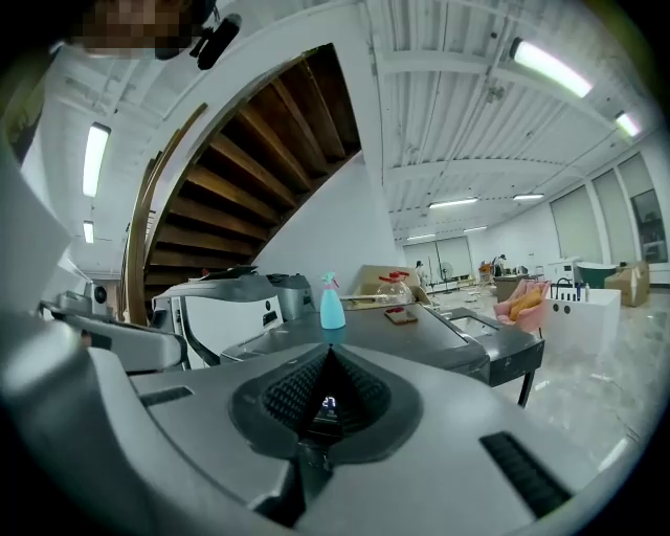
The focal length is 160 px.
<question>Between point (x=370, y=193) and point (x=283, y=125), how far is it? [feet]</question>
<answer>3.9 feet</answer>
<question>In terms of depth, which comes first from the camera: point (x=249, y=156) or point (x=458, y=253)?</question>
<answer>Point (x=249, y=156)</answer>
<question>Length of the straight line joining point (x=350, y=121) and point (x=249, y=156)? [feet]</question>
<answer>3.6 feet</answer>
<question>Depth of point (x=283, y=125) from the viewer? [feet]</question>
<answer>3.2 feet</answer>
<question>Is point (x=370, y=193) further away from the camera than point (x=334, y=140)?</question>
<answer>Yep</answer>
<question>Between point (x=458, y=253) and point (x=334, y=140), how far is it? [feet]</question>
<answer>17.6 feet</answer>
